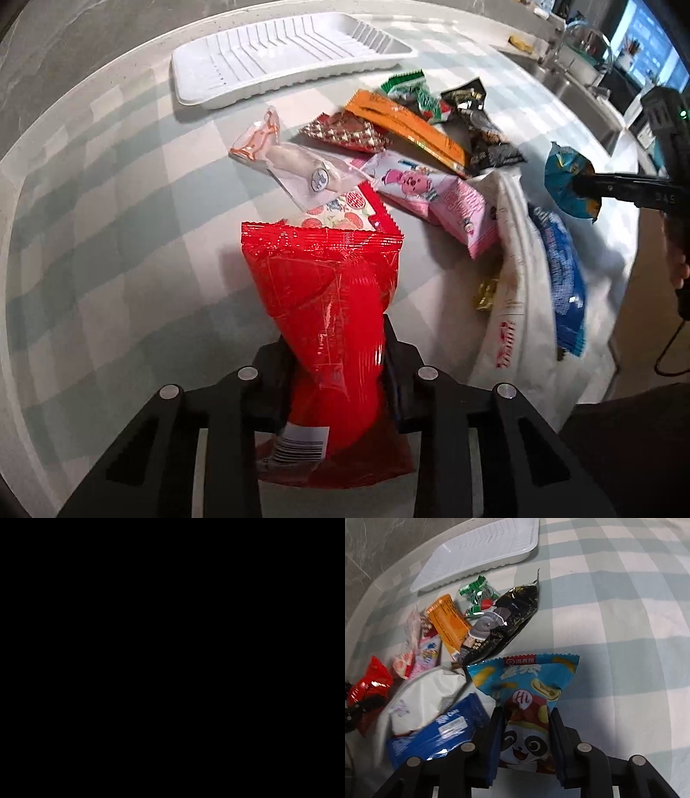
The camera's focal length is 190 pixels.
how far away is the blue roll cake pack near [440, 728] from the camera in this shot
A. 7 centimetres
B. 15 centimetres
B. 15 centimetres

Estimate the camera's range to the black packet near [503, 623].
A. 11 centimetres
B. 19 centimetres
C. 57 centimetres
D. 33 centimetres
B. 19 centimetres

Which one is closer up, the green candy near [479, 593] or the blue panda bag near [527, 692]?
A. the green candy
B. the blue panda bag
B. the blue panda bag

Say the depth of the white bag near [428, 695].
A. 17 centimetres
B. 12 centimetres
C. 8 centimetres
A. 17 centimetres

